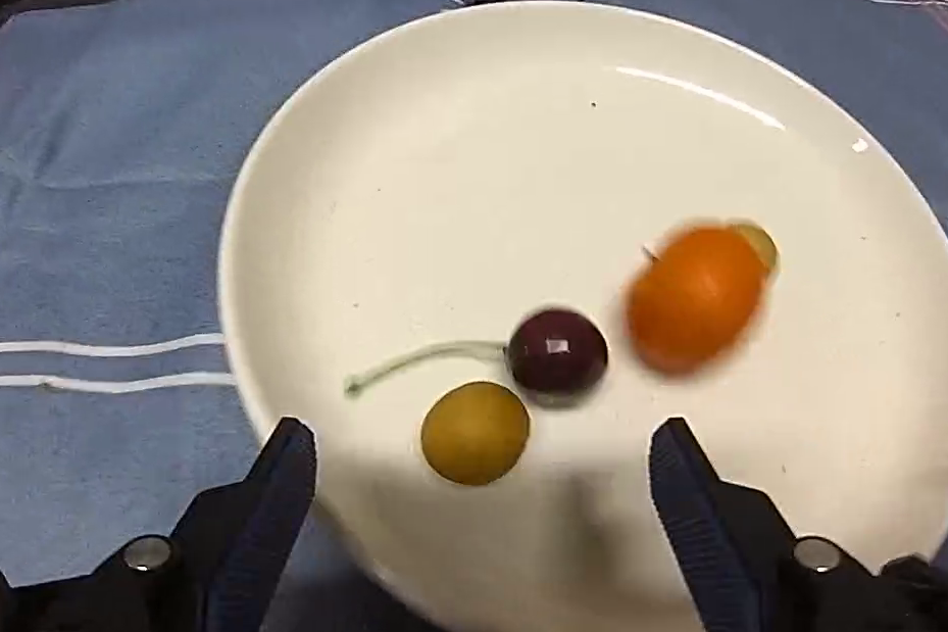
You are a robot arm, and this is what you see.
Operator: With the camera at the origin and axes x forward, y left, z up, what are the coordinates of the dark cherry in centimetres?
Robot: [16.1, -2.0, -2.2]
